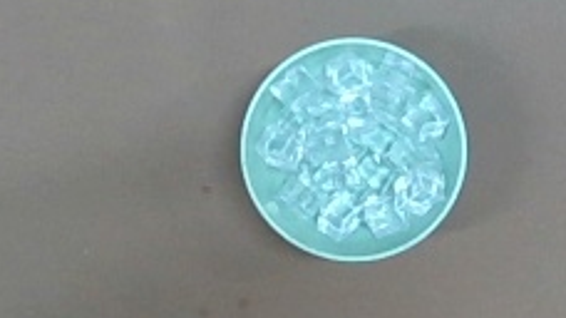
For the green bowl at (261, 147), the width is 138 millimetres.
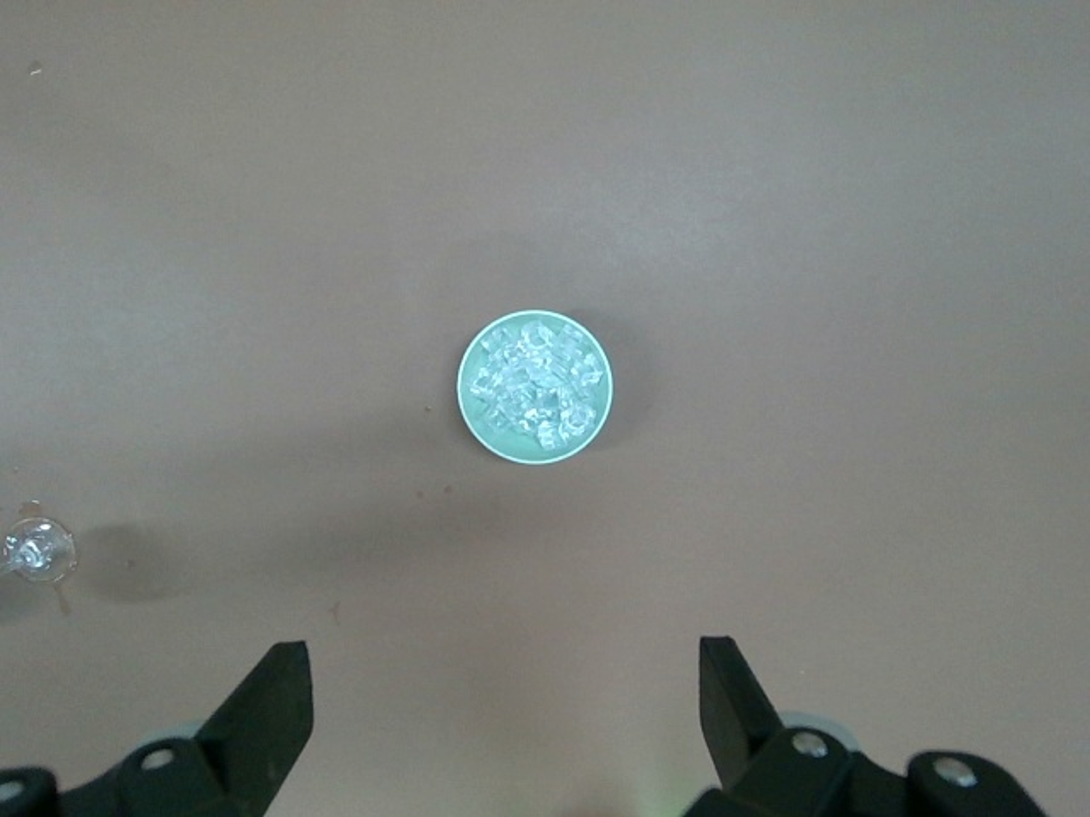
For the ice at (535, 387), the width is 105 millimetres.
